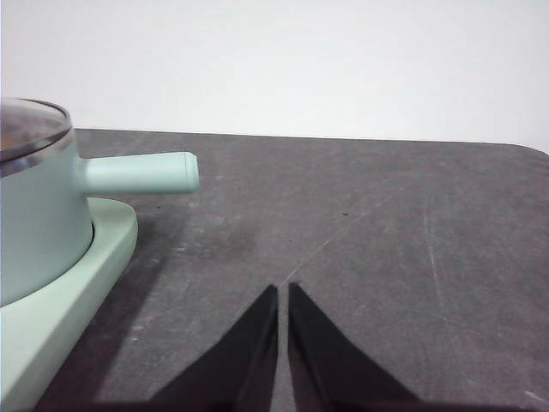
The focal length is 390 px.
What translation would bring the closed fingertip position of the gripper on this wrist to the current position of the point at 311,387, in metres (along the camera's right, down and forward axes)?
(0.005, 0.008, -0.042)

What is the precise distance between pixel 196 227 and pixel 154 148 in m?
0.271

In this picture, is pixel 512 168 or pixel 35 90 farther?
pixel 35 90

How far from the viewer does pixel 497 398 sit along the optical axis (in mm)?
254

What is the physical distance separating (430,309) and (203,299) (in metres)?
0.191

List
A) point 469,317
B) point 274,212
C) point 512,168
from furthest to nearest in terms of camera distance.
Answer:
point 512,168 → point 274,212 → point 469,317

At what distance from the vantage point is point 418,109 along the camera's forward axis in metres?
0.701

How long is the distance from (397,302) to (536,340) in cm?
10.5

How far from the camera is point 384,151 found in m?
0.674

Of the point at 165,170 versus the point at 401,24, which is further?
the point at 401,24

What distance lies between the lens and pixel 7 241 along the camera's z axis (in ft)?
0.745

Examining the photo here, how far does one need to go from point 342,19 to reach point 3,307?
606 millimetres

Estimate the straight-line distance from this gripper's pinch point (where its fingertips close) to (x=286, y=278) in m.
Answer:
0.237

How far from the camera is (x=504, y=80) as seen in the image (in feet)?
2.199

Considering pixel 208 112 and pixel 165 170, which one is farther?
pixel 208 112

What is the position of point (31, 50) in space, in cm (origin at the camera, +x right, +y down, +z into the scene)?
(-43.2, -26.7, 66.9)

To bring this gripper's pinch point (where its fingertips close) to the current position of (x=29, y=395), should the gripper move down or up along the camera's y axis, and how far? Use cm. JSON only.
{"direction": "down", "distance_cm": 7.1}

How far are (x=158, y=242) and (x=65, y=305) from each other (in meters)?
0.165

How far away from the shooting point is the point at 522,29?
24.78 inches

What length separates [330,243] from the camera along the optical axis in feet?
1.350

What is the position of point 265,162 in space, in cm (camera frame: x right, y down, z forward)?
(-2.5, -6.7, 61.1)

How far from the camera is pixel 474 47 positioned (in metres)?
0.647

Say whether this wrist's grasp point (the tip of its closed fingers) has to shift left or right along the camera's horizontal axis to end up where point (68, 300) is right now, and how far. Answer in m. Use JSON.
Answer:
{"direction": "left", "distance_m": 0.134}

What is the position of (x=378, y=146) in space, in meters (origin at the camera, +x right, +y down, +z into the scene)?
(0.175, -0.105, 0.697)

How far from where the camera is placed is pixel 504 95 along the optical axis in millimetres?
683

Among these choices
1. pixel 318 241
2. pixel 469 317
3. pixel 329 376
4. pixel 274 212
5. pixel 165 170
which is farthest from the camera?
pixel 274 212

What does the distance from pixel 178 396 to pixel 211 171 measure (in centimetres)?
51.9
